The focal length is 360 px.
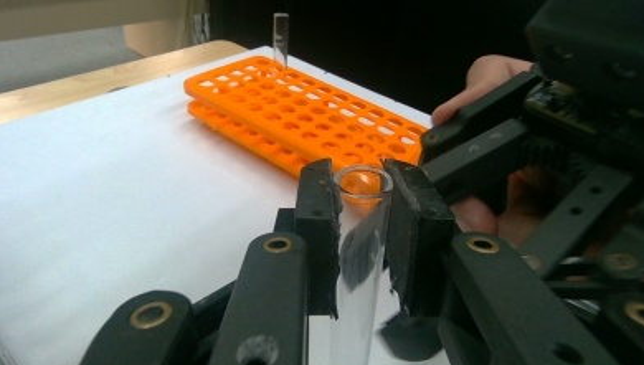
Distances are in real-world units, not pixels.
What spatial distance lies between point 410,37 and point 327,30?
0.316 meters

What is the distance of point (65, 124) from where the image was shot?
357mm

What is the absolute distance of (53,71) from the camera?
5.702 ft

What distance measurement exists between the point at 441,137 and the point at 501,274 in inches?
4.13

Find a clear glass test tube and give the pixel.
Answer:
(360, 260)

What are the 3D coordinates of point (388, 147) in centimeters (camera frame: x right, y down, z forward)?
(6.2, -3.2, 33.5)

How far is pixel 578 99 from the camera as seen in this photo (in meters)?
0.131

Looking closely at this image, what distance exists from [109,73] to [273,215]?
0.361 meters

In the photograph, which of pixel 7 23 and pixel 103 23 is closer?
pixel 7 23

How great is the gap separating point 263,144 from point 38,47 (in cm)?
224.8

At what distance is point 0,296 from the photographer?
8.53 inches

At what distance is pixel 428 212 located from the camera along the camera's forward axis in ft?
0.259

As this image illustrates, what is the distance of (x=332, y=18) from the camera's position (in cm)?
120.6

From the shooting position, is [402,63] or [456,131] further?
[402,63]

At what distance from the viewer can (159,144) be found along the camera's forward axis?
14.08 inches

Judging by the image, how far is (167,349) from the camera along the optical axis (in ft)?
0.168

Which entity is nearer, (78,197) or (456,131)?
(456,131)

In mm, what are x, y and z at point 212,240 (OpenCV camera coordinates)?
(-85, 45, 277)
